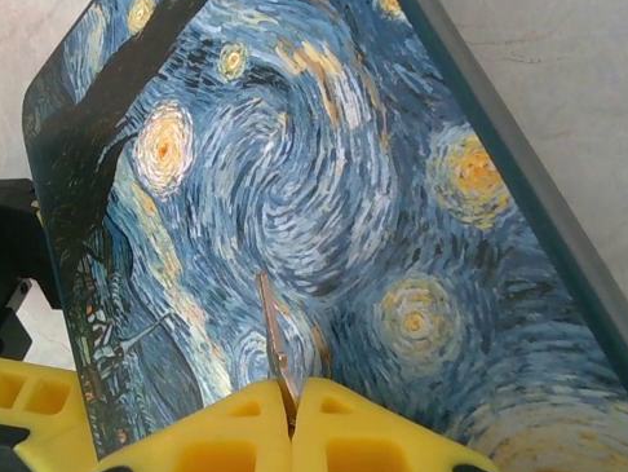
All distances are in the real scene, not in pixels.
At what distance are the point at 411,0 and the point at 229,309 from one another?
0.233 ft

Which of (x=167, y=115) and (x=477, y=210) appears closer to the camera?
(x=477, y=210)

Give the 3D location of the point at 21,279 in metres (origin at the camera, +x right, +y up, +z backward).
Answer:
(-0.129, -0.020, -0.217)

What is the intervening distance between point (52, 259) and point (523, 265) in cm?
13.6

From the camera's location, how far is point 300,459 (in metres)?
0.07

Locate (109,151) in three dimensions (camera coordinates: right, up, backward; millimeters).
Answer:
(-57, 23, -138)

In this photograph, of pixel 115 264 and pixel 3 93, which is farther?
pixel 3 93

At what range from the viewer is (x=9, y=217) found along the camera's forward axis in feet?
0.64

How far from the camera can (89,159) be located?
5.63 inches

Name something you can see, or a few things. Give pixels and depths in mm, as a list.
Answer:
- key [275,340]: 102 mm

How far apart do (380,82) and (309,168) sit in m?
0.02

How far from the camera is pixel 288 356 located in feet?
0.33

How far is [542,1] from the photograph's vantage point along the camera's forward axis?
0.486 ft

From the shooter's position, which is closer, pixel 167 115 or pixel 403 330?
pixel 403 330

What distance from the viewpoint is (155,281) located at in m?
0.12

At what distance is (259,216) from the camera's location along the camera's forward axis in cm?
10.7

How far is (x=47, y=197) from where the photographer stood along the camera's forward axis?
0.16 metres

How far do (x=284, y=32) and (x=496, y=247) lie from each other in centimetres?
6.1
